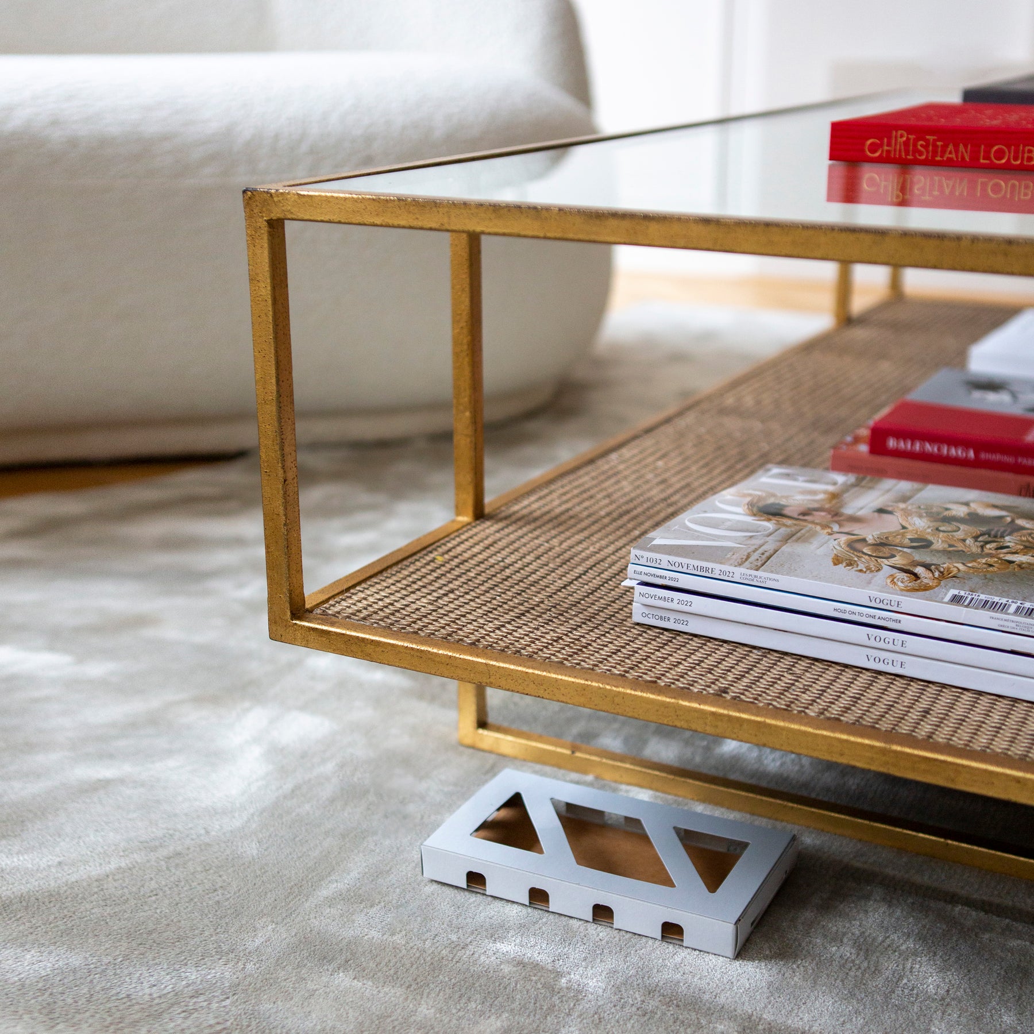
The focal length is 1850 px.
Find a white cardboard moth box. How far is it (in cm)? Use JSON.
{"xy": [612, 861], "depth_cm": 108.9}
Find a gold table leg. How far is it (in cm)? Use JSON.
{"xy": [467, 377], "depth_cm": 118.8}
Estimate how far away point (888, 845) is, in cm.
111.4
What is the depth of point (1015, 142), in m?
1.048
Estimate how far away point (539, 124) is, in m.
1.758
